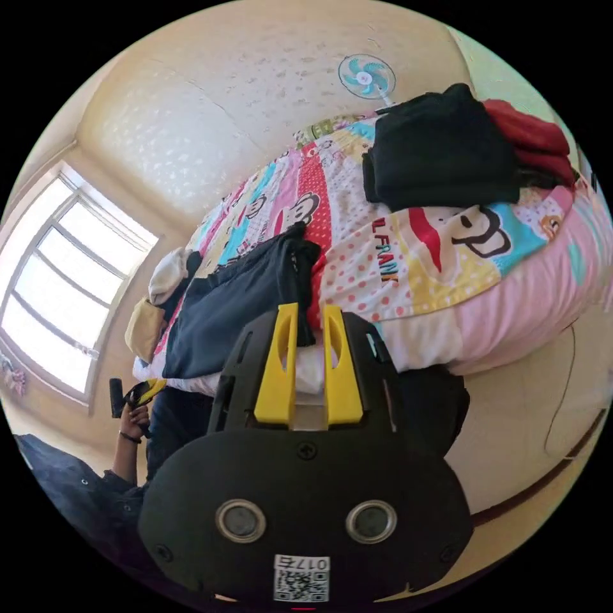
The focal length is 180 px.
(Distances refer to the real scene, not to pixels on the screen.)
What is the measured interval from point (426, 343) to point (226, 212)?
5.311 feet

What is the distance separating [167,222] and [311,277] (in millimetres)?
2773

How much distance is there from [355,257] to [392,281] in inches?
3.37

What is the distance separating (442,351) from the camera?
19.1cm

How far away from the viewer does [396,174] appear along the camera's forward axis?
0.790 feet

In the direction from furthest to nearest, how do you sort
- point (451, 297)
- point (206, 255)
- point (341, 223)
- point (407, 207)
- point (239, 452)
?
1. point (206, 255)
2. point (341, 223)
3. point (407, 207)
4. point (451, 297)
5. point (239, 452)

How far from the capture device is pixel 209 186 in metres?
1.675

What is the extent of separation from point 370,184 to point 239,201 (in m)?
1.231

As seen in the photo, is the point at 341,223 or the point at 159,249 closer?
the point at 341,223

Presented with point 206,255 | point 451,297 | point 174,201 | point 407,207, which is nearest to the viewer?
point 451,297

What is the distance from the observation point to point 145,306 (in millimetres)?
750

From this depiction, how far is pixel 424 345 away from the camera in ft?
0.668

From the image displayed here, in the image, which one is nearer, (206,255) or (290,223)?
(290,223)

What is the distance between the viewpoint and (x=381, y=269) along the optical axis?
0.253m

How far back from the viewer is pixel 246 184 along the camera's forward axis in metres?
1.483

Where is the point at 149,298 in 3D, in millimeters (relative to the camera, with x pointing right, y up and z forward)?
(-860, 76, 778)

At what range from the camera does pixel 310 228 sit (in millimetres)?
443

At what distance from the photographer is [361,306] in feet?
0.807

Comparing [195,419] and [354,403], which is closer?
[354,403]

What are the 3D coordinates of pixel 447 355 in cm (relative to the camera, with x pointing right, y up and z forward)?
(19.1, -5.8, 18.9)

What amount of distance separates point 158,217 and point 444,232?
299.1 cm

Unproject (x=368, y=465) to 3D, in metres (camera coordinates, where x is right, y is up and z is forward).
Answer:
(0.019, -0.045, 0.040)

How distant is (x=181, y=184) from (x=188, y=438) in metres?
2.559
